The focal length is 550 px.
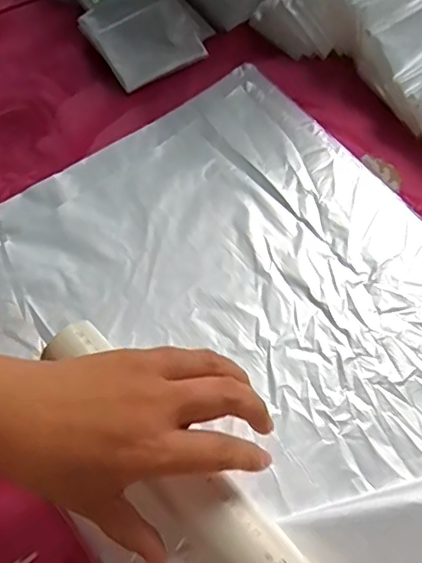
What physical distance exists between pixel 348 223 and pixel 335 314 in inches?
2.89

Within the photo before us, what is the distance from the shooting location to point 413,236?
40.0 centimetres

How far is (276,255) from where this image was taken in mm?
395

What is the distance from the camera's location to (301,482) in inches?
12.91

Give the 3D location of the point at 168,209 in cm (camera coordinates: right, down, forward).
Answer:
(-3.2, -5.5, 41.5)

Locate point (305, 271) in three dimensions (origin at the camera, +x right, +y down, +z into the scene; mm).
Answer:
(67, -7, 388)

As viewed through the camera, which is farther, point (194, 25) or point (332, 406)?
point (194, 25)

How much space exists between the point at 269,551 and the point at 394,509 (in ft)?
0.255

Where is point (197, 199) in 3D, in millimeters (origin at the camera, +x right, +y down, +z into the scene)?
(-10, -63, 418)

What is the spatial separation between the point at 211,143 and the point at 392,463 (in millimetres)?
267

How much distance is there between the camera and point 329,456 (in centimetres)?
33.3

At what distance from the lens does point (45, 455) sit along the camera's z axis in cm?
24.8

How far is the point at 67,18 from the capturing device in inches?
19.68

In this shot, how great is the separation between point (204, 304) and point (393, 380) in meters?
0.133

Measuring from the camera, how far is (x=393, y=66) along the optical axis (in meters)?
0.428

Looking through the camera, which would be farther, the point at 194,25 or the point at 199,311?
the point at 194,25

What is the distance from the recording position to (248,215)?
413 millimetres

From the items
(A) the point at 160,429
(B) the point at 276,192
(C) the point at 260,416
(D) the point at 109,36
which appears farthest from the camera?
(D) the point at 109,36

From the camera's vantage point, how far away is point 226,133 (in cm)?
44.1

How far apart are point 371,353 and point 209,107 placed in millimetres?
239

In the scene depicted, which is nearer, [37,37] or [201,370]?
[201,370]

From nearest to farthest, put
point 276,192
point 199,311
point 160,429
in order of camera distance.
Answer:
point 160,429, point 199,311, point 276,192

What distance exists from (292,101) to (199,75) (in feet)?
0.277
